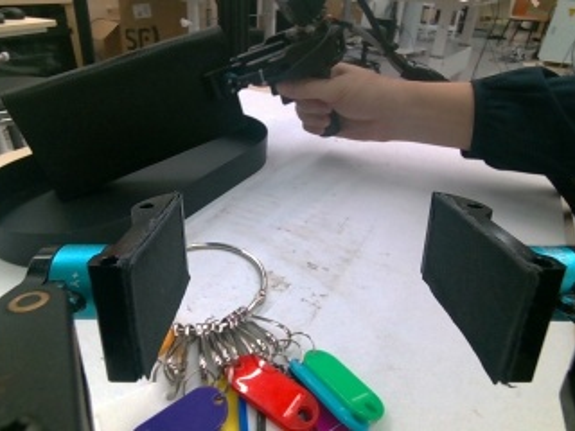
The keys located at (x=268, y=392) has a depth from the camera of 0.179 m.
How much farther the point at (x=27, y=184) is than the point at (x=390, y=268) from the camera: 0.056 m.
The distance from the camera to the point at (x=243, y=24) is 1.355 m.
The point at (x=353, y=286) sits 0.267 m from the camera.
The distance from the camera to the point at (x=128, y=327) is 0.072 m.
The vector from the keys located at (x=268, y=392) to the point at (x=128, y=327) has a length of 0.125 m.
